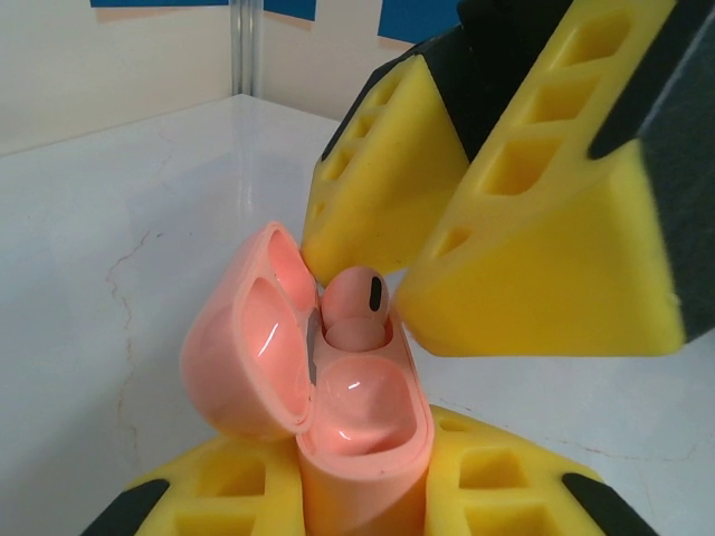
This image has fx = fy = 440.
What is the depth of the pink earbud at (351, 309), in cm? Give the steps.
Real size: about 1.4 cm
Endpoints: (322, 309), (388, 309)
Size in the image = 388 - 322 = 66 px
Distance = focal length * real size / size in the image = 440 * 1.4 / 66 = 9.3 cm
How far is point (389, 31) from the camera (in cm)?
66.6
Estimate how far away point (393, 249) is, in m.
0.119
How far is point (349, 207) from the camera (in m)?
0.110
